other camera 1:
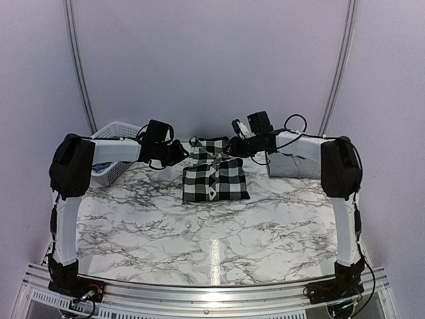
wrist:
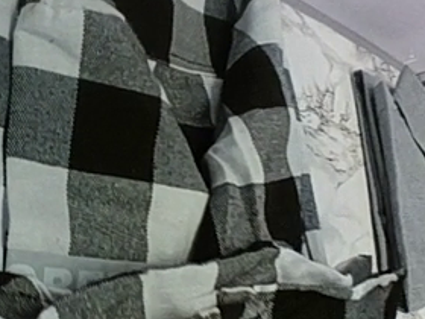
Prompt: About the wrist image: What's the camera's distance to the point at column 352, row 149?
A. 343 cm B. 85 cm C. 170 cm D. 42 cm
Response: D

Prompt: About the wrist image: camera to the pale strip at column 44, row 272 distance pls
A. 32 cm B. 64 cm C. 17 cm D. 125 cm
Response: C

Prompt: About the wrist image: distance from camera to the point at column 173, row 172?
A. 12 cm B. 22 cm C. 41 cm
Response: B

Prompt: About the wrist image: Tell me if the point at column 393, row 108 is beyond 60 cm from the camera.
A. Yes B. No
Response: B

